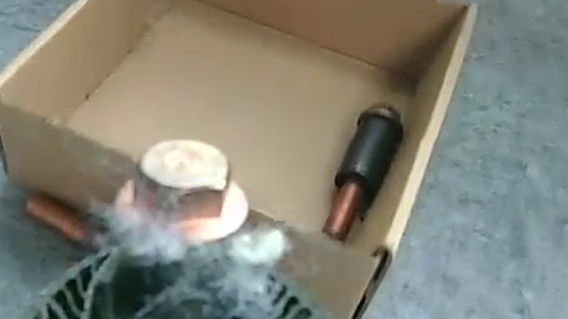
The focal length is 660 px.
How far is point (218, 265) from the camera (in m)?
0.108
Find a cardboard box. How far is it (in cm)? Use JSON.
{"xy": [237, 40], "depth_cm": 34.3}
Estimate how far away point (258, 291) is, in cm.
11.0
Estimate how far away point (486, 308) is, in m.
0.251
